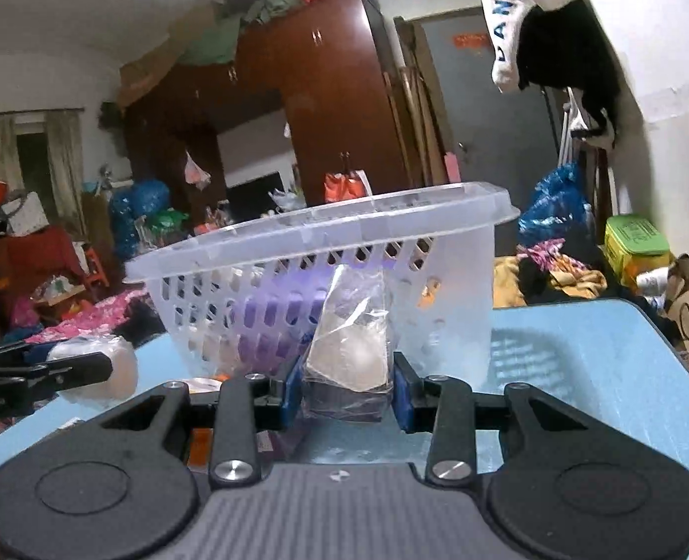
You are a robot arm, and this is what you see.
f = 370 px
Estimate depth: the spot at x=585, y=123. 105.7 cm
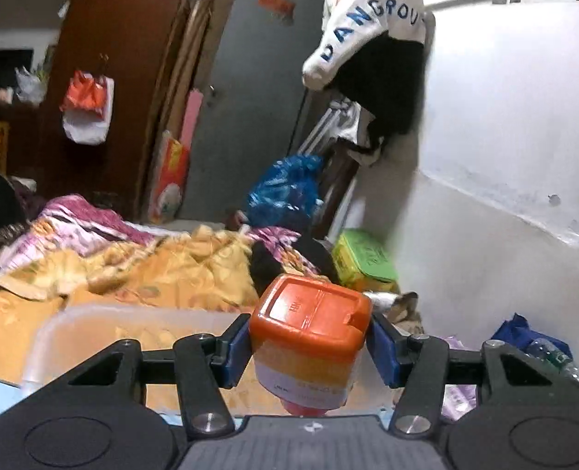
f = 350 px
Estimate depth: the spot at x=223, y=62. 223.3 cm
